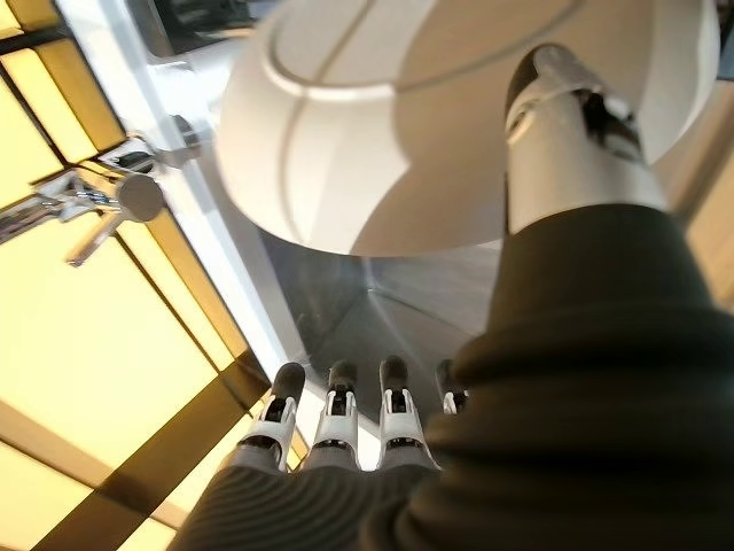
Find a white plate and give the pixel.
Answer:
(379, 126)

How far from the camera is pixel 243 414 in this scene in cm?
63.5
